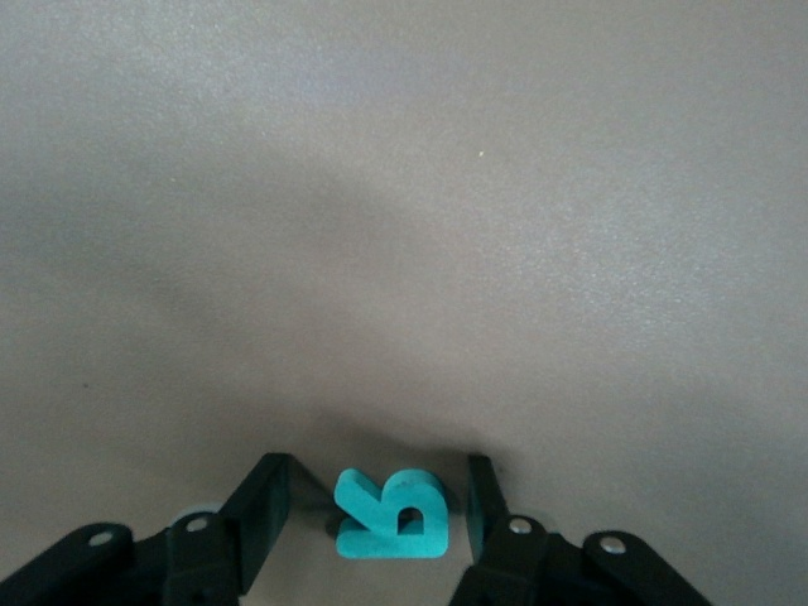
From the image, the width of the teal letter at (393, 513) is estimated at 0.029 m.
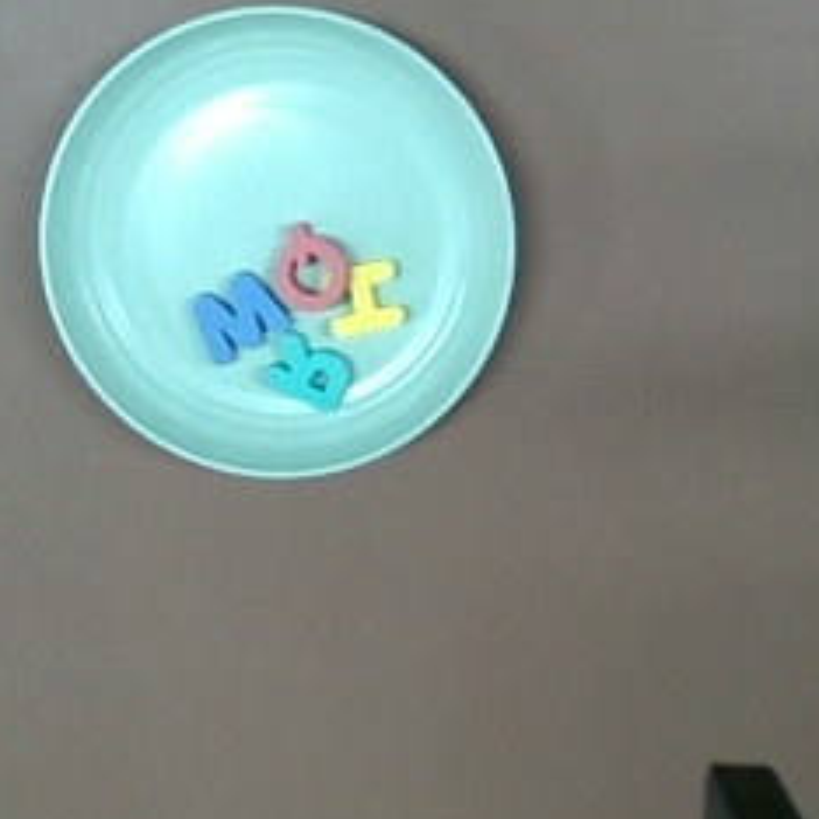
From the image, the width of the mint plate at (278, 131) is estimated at 0.199 m.
